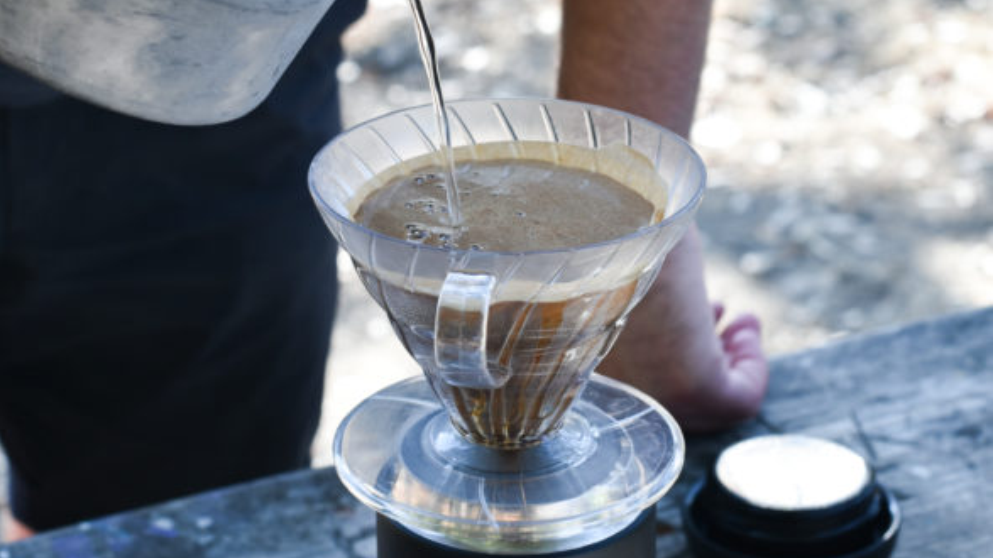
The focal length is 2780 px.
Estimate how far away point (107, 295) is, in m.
1.271
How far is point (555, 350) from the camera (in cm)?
80.5
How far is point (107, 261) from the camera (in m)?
1.255
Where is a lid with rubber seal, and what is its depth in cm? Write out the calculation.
Location: (790, 518)
Opposite edges: (684, 513), (899, 523)
Span in pixels = √((899 - 684)² + (523 - 513)²) = 215 px
Actual span ≈ 7.6 cm
Depth = focal length × actual span / span in pixels = 2780 × 7.6 / 215 = 98.3 cm
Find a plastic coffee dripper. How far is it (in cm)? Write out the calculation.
Location: (508, 335)
Opposite edges: (508, 550), (511, 100)
Span in pixels = √((511 - 508)² + (550 - 100)²) = 450 px
Actual span ≈ 13.3 cm
Depth = focal length × actual span / span in pixels = 2780 × 13.3 / 450 = 82.2 cm
